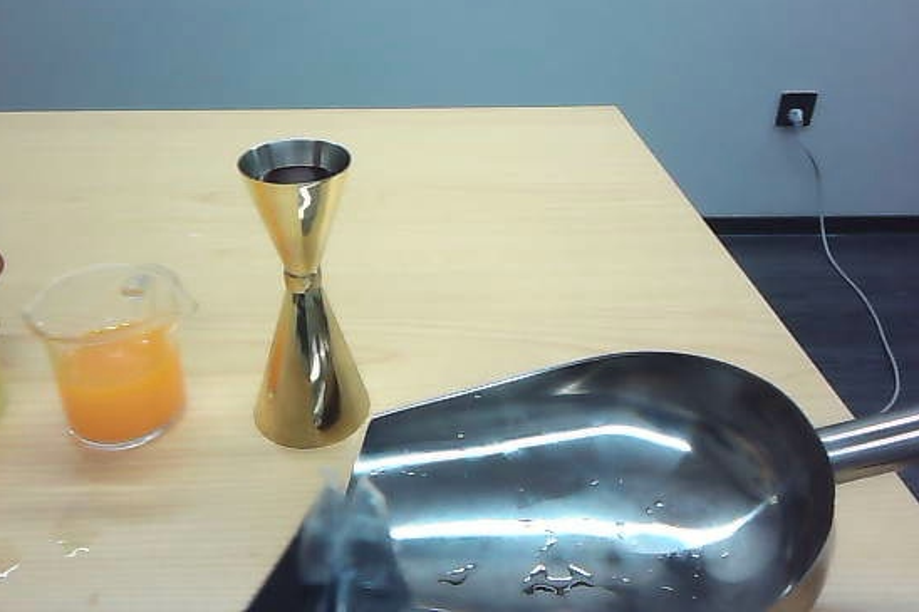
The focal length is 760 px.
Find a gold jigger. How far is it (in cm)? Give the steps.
Position in the image: (312, 403)
Opposite edges: (294, 139), (314, 447)
Apparent size = √((314 - 294)² + (447 - 139)²) = 309 px
Real size ≈ 13.3 cm
Depth = focal length × real size / apparent size = 760 × 13.3 / 309 = 32.7 cm
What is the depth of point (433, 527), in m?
0.290
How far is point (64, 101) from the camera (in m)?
1.788
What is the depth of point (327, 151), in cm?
30.6
